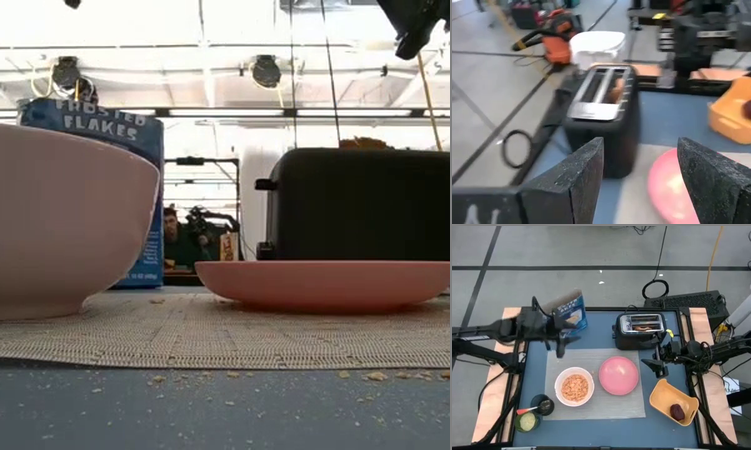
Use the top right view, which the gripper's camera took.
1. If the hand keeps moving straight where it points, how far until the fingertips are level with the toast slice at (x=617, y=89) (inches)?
12.9 inches from the fingertips.
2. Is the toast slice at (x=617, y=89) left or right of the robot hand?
Hmm, left.
